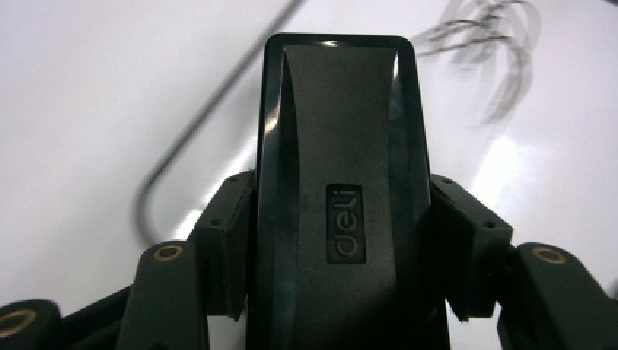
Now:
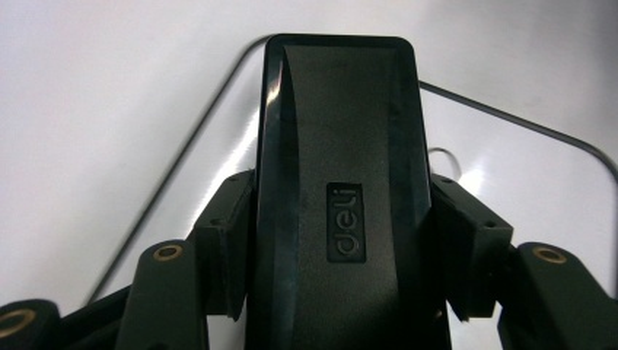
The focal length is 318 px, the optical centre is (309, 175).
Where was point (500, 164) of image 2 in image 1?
[567, 23]
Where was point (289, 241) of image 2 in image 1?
moved
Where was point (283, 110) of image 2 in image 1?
moved
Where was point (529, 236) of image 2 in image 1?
[586, 74]
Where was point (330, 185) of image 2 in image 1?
moved
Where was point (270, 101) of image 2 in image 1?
moved
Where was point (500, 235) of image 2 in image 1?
on the gripper
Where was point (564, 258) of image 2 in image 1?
on the gripper
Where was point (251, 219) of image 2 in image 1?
on the gripper
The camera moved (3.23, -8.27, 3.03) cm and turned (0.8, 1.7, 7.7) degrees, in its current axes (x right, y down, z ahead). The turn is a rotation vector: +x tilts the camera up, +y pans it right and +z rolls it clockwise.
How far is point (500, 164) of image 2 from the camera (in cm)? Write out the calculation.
In image 1: (567, 23)
Lens distortion: small
Without the rotation = (567, 23) rotated by (-0.8, -1.7, -7.7) degrees = (528, 0)
Shift in y = 0 - 164 = -164 px
Pixels from centre = 0 - 175 = -175 px
Depth = (focal length * move down - pixels from centre * move ahead) / shift = (318 * (-8.27) - (-175) * 3.03) / (-164) = (-2629.86 - (-530.25)) / (-164) = -2099.61 / (-164) = 12.8 cm
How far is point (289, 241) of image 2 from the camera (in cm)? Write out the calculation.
In image 1: it moved, so can't triangulate
Depth: about 7.5 cm
